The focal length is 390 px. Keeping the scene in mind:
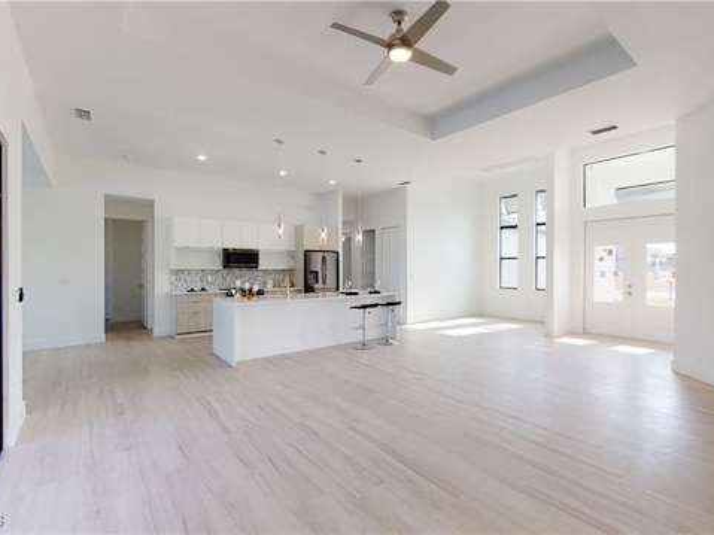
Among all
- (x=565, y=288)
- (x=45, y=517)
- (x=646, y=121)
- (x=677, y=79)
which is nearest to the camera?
(x=45, y=517)

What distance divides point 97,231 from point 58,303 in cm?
130

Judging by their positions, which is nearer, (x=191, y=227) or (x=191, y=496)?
(x=191, y=496)

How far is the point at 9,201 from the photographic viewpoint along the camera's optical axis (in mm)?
3149

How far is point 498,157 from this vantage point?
615 centimetres

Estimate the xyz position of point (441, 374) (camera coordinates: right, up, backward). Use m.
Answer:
(1.05, -1.31, -4.68)

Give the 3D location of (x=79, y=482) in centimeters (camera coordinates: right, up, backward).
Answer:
(-169, -133, -258)

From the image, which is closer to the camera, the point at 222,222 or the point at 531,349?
the point at 531,349

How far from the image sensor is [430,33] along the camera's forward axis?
133 inches

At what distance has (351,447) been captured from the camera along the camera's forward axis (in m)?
2.87

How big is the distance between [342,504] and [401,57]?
312 centimetres

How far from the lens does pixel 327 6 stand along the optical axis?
3.08 m

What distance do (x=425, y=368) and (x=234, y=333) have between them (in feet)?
8.66

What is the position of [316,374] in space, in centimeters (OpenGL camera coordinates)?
(-47, -131, -484)

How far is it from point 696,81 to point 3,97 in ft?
19.0

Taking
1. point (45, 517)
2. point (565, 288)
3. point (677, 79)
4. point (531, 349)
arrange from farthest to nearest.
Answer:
point (565, 288) → point (531, 349) → point (677, 79) → point (45, 517)

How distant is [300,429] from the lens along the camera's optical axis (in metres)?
3.22

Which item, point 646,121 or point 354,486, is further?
point 646,121

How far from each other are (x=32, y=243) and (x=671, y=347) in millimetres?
10326

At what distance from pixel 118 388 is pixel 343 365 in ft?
8.26

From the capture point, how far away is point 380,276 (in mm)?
9819

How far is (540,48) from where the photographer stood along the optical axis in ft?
11.6

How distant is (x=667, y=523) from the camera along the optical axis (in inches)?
73.3
